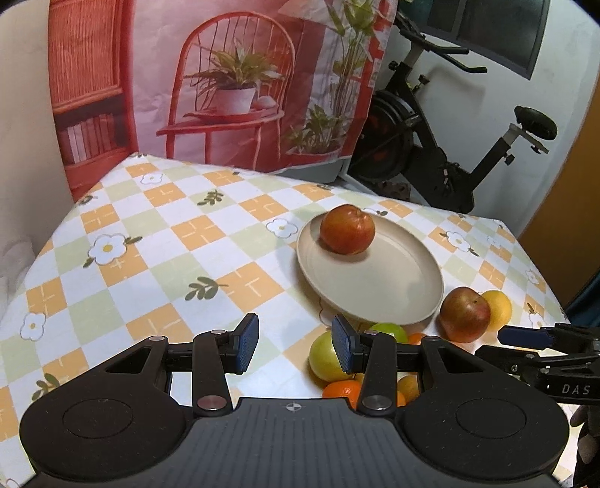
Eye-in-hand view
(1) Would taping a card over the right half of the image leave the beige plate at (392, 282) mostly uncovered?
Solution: no
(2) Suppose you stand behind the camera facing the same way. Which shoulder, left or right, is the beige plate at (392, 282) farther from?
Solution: left
